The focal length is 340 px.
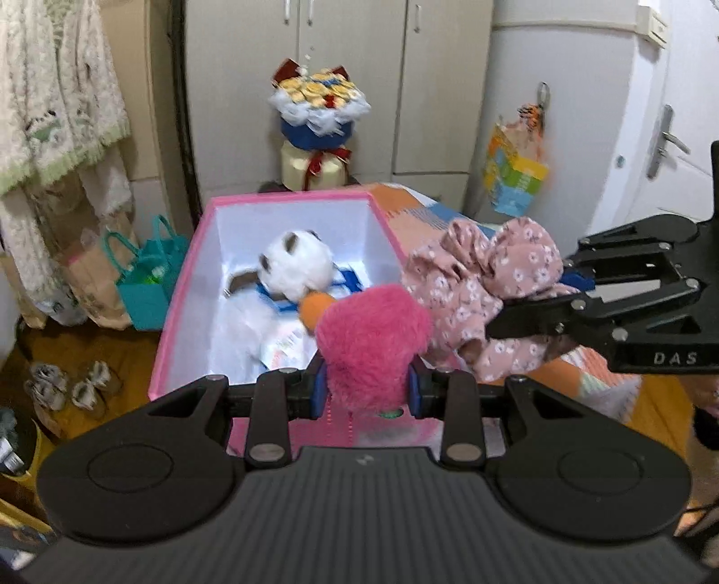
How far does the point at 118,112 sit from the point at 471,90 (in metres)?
1.234

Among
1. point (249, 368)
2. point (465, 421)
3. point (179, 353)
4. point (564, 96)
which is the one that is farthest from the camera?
point (564, 96)

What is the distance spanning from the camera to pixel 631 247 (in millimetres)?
147

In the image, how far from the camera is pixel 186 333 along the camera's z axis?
9.56 inches

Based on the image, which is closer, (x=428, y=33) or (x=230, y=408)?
(x=230, y=408)

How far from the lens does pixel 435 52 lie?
0.952 meters

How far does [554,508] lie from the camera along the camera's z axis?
4.0 centimetres

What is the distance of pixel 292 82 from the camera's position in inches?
29.31

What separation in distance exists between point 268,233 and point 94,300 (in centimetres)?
88.1

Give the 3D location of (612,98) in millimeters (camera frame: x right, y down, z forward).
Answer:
(611, -435, 559)

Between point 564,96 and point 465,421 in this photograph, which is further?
point 564,96

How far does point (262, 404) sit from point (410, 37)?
46.41 inches

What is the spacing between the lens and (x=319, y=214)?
42.0cm

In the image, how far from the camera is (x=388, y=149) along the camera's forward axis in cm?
114.3

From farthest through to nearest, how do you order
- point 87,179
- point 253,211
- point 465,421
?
point 87,179 > point 253,211 > point 465,421

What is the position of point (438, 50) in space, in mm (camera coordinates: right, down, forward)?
(261, -780, 948)

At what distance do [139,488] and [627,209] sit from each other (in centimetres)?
103.5

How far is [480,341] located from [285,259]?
23.5cm

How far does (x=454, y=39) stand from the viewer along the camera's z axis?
3.053 ft

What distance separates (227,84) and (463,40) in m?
0.818

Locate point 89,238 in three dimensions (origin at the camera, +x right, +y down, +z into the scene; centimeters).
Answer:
(-93.2, -12.7, 85.6)

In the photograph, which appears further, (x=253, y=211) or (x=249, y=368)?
(x=253, y=211)

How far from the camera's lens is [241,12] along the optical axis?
28.15 inches
